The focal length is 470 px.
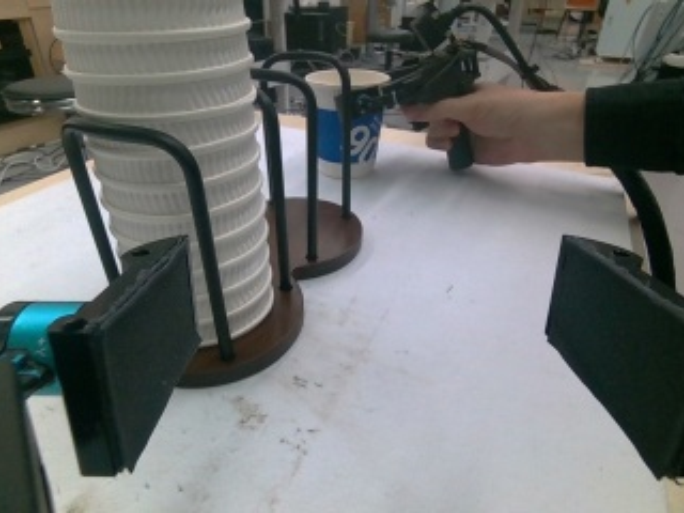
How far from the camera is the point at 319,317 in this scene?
0.281 meters

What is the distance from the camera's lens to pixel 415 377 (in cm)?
24.2

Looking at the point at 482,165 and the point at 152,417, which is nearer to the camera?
the point at 152,417

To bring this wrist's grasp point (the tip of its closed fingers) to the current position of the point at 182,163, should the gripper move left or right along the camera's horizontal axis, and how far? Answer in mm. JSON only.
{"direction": "left", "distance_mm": 67}

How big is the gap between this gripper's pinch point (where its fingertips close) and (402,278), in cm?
20.8

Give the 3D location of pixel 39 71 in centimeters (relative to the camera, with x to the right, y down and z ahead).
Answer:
(-151.8, -92.8, 227.6)

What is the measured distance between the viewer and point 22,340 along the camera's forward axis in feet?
0.247

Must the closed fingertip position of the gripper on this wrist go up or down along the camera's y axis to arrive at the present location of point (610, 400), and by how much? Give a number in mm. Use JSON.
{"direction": "down", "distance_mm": 19}

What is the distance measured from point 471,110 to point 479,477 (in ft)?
1.033

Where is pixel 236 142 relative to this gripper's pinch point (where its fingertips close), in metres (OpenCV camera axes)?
(-0.053, -0.057, 0.087)

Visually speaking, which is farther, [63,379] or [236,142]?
[236,142]

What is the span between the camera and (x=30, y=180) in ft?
6.640

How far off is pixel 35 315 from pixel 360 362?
0.190 metres

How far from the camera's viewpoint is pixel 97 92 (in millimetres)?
175

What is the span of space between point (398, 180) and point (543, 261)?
17.3 centimetres

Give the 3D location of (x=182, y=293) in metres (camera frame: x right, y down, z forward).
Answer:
(-0.034, 0.008, 0.097)

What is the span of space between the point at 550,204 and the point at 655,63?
2813 mm

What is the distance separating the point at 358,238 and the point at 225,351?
145mm

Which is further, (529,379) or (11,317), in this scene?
(529,379)

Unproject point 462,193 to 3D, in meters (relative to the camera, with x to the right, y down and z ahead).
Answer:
(0.113, -0.059, 0.439)

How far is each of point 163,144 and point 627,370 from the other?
159 mm

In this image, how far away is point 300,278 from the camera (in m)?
0.313

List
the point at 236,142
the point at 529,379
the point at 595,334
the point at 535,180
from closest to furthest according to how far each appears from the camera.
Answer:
the point at 595,334, the point at 236,142, the point at 529,379, the point at 535,180

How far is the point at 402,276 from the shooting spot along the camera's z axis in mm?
320

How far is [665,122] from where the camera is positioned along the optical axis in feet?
1.167

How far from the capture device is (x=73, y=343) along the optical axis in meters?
0.066

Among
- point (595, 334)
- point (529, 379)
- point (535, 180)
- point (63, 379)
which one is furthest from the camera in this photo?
point (535, 180)
